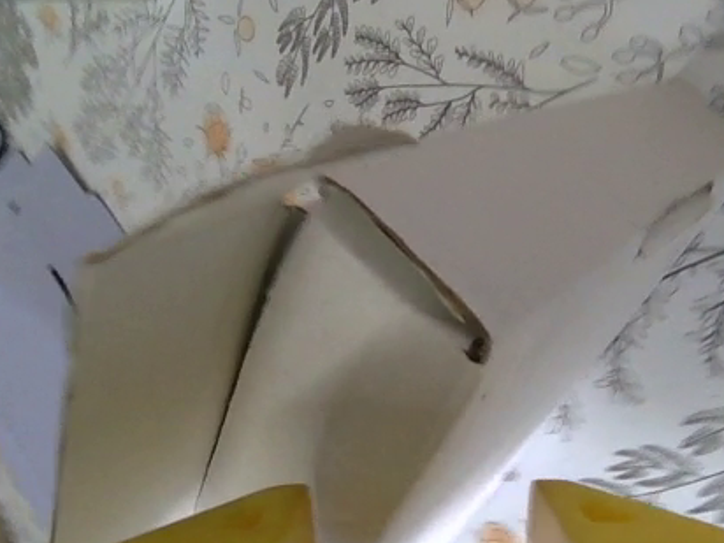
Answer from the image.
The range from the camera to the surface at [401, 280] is 8 centimetres.
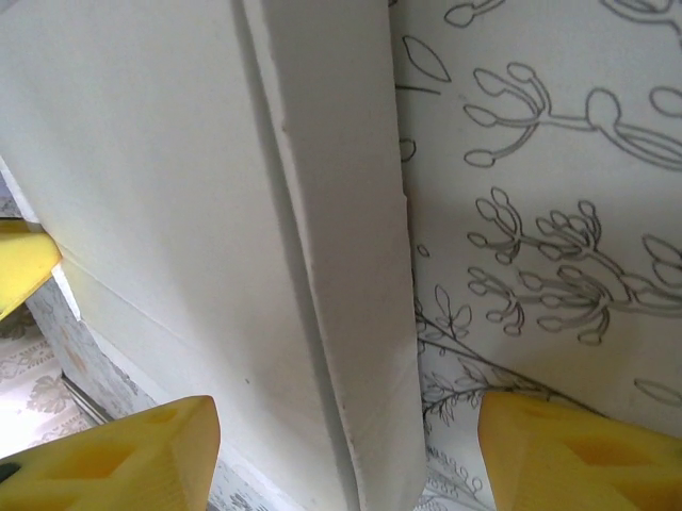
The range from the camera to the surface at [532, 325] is 8 centimetres.
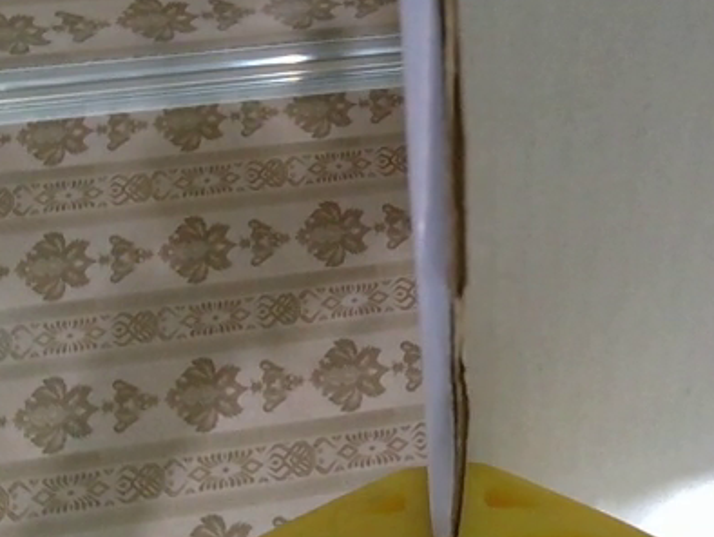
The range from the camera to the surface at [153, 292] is 71 centimetres.
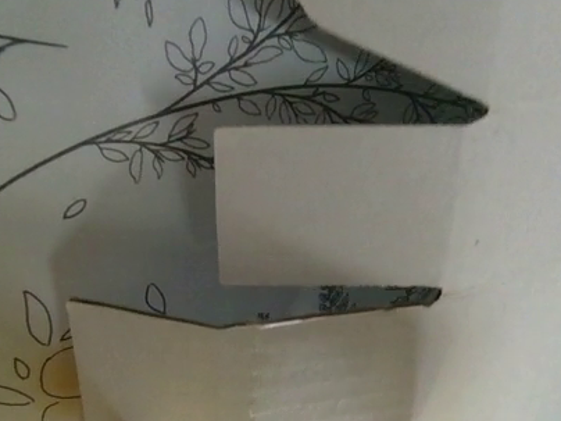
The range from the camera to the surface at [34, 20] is 7 centimetres.
